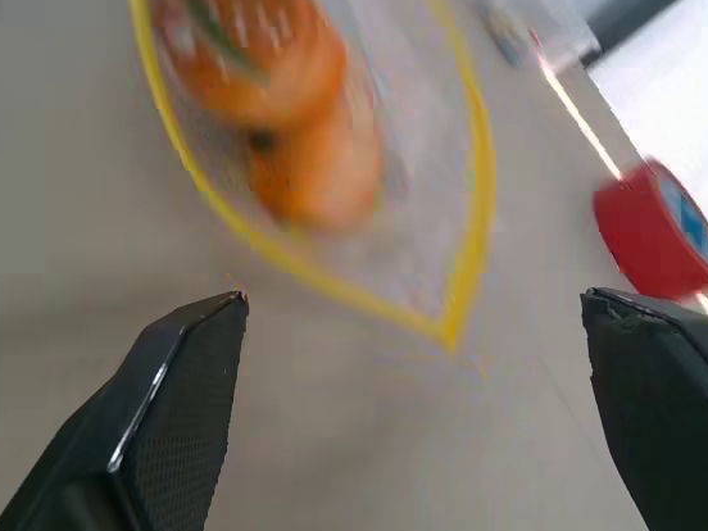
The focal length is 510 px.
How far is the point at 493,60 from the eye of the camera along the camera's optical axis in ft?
1.259

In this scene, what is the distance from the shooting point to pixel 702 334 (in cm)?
6.7

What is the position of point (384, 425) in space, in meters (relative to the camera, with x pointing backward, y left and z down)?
(-0.158, -0.009, 0.049)

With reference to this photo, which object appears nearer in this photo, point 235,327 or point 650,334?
point 650,334

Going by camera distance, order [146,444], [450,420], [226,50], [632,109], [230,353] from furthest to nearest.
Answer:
1. [632,109]
2. [450,420]
3. [226,50]
4. [230,353]
5. [146,444]

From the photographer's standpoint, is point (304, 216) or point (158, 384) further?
point (304, 216)

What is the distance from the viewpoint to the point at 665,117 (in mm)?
701

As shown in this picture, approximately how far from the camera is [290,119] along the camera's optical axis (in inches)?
5.78

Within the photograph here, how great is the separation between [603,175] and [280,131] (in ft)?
1.229

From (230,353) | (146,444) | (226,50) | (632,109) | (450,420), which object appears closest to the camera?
(146,444)

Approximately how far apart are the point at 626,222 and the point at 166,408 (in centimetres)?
36.5

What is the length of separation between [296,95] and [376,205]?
72 mm

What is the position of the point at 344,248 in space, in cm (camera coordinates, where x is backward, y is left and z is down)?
(-18.4, 0.4, -0.6)

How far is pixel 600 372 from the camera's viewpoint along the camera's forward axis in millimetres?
88

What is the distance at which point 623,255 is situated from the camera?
0.354 meters

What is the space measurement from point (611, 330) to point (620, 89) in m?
0.791

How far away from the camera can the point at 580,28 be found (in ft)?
1.471

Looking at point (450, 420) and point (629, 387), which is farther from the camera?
point (450, 420)

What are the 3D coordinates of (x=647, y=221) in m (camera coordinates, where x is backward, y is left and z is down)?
(-0.344, -0.203, -0.031)

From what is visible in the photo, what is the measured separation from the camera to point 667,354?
6.8cm

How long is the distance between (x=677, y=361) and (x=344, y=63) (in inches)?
5.04

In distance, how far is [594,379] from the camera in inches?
3.58
